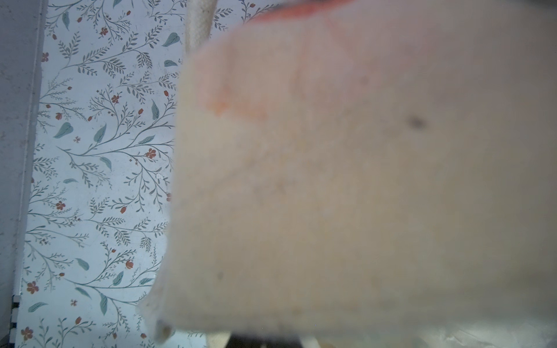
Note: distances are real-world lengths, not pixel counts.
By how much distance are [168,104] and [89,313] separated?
0.336 meters

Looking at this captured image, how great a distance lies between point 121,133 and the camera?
32.6cm

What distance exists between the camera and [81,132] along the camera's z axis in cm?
32.8

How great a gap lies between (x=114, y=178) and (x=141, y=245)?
0.367 ft

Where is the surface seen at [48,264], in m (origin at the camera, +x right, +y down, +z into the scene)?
(-0.349, 0.140, 0.314)

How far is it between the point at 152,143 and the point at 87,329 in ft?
0.957

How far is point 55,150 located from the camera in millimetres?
327

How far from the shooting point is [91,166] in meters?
0.323

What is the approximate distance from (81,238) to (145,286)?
128 millimetres

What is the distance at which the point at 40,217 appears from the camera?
319mm

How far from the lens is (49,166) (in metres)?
0.325

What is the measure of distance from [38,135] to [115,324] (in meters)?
0.321

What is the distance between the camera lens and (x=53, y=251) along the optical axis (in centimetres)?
31.5

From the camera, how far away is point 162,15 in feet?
1.116

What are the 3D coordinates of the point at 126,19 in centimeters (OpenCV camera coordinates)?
(-24.2, -25.2, 34.2)

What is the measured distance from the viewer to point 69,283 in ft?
1.019

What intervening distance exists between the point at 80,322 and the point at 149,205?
201 millimetres

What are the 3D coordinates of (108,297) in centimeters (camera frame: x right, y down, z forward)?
(-24.6, 18.6, 30.7)
